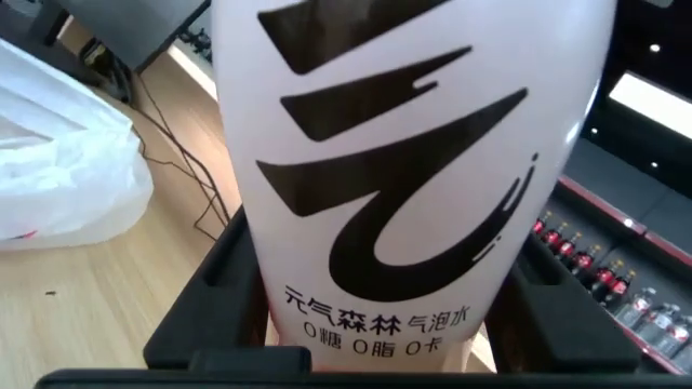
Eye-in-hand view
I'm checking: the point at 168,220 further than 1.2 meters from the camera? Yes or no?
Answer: No
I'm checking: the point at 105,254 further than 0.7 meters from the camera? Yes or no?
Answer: No
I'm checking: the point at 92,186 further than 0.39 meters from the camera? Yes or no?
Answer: No
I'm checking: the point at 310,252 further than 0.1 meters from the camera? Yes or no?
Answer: No
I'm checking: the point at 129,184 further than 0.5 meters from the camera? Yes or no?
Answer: No
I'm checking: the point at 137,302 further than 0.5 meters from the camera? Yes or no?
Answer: No
